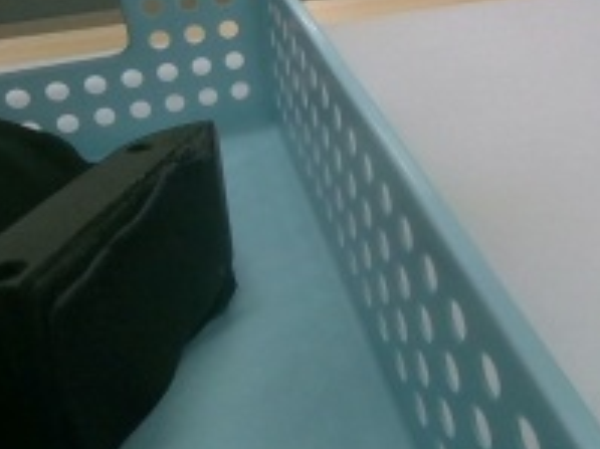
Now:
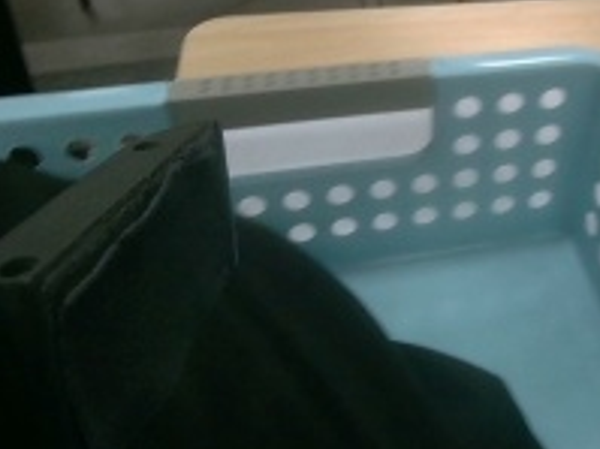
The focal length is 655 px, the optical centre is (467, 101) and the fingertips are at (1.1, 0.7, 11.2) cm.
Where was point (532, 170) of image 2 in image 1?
[225, 62]
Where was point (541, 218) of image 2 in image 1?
[246, 108]
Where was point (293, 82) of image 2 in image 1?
out of view
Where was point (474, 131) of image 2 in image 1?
[162, 27]
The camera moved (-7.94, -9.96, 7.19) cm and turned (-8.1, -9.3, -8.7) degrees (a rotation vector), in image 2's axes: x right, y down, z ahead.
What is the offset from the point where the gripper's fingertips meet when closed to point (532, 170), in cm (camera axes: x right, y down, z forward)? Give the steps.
Same point in image 1: (225, 62)
Lens distortion: small
Without the rotation = (225, 62) rotated by (8.1, 9.3, 8.7) degrees = (351, -56)
Parallax in y = -56 − 170 = -226 px
Pixels from centre = -56 − 101 = -157 px
Depth = (focal length × move down − pixels from centre × move ahead) ÷ parallax = (655 × (-9.96) − (-157) × 7.19) ÷ (-226) = (-6523.8 − (-1128.83)) ÷ (-226) = -5394.97 ÷ (-226) = 23.9 cm
Right of the camera = (x − centre x) × depth ÷ focal length = (532 − 467) × 23.9 ÷ 655 = 2.4 cm
Down from the camera = (y − centre y) × depth ÷ focal length = (170 − 101) × 23.9 ÷ 655 = 2.5 cm
Offset = (right, down, depth) − fingertips = (2.4, 2.5, 23.9) − (1.1, 0.7, 11.2) = (1.3, 1.8, 12.7) cm
Between the fingers? no
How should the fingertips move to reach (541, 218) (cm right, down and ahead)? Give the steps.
Same point in image 1: (246, 108)
Lens distortion: small
Without the rotation = (246, 108) rotated by (8.1, 9.3, 8.7) degrees = (365, -8)
Parallax in y = -8 − 218 = -226 px
Pixels from centre = -8 − 101 = -109 px
Depth = (focal length × move down − pixels from centre × move ahead) ÷ parallax = (655 × (-9.96) − (-109) × 7.19) ÷ (-226) = (-6523.8 − (-783.71)) ÷ (-226) = -5740.09 ÷ (-226) = 25.4 cm
Right of the camera = (x − centre x) × depth ÷ focal length = (541 − 467) × 25.4 ÷ 655 = 2.9 cm
Down from the camera = (y − centre y) × depth ÷ focal length = (218 − 101) × 25.4 ÷ 655 = 4.5 cm
Offset = (right, down, depth) − fingertips = (2.9, 4.5, 25.4) − (1.1, 0.7, 11.2) = (1.8, 3.8, 14.2) cm
Between the fingers? no
